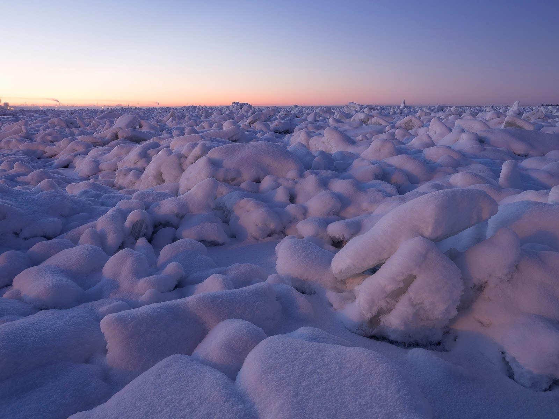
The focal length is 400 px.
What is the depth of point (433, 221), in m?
2.588
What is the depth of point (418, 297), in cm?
250.4
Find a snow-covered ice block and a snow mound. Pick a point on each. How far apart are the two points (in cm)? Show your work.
Snow-covered ice block: pixel (181, 324), depth ≈ 238.6 cm
Snow mound: pixel (412, 225), depth ≈ 265.7 cm
Offset across the image ≈ 159.2 cm
Depth offset = 265.7 − 238.6 = 27.1 cm
Straight-line distance = √(offset across the image² + depth offset²) = √(159.2² + 27.1²) = 161.5 cm
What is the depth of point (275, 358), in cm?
196.5
